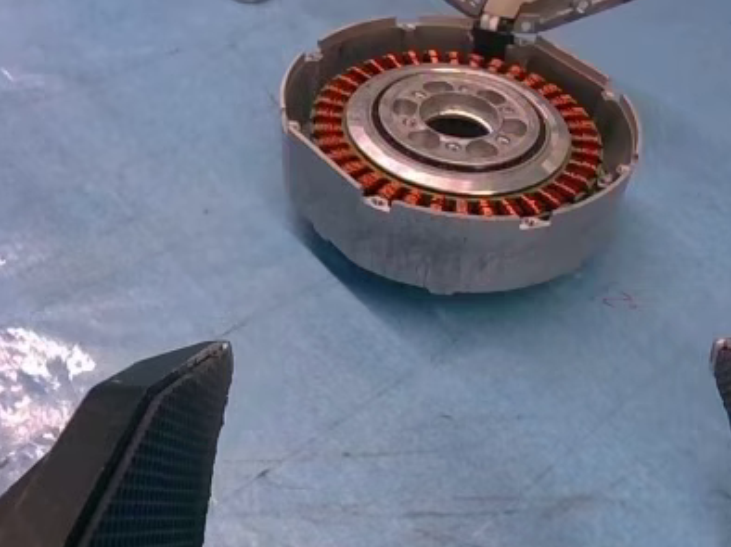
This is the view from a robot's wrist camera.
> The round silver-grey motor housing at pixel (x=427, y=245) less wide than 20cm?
Yes.
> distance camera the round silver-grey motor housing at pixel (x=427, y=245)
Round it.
18cm.
